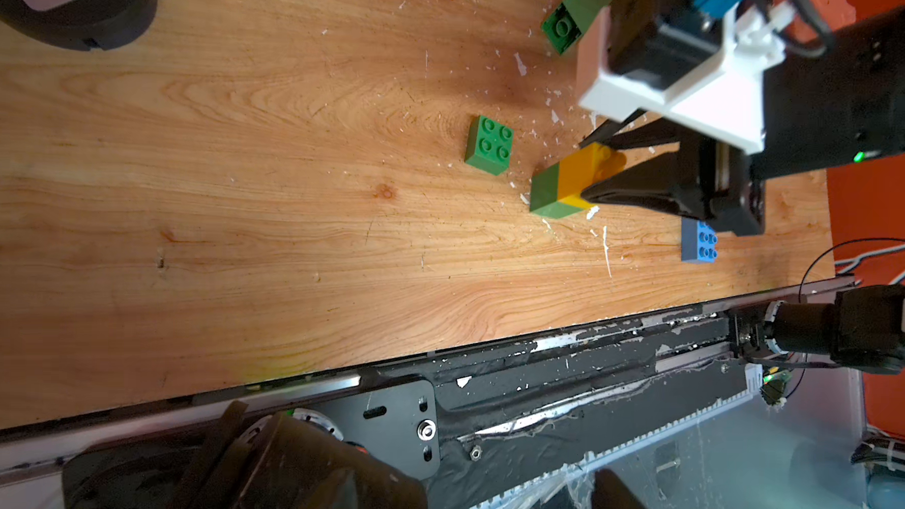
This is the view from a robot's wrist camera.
If this photo is mirrored horizontally, which side of the blue brick near (698, 237) will the green brick near (491, 138) be on, right or left?
Answer: right
A curtain drawn sideways across the camera's view hides the blue brick near (698, 237) sooner than the green brick near (491, 138). Was it drawn from the right or left?
Answer: right
With y measured downward from the top of the image, whose center has the higher y number, the blue brick near (698, 237) or the green brick near (491, 138)?
Answer: the blue brick
